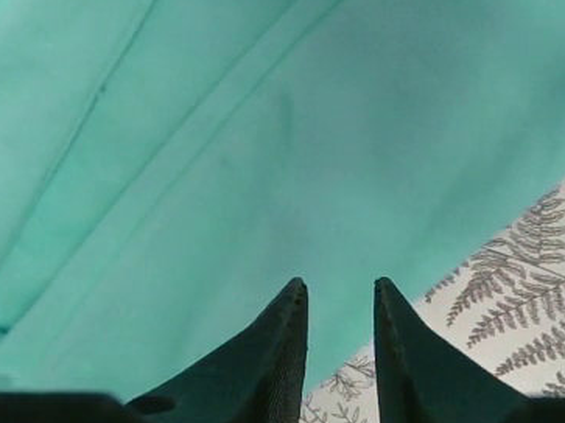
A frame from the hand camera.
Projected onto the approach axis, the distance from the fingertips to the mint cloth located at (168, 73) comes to 9.0cm.
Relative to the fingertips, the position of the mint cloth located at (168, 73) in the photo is higher.
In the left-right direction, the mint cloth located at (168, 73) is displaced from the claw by 5.9cm left.
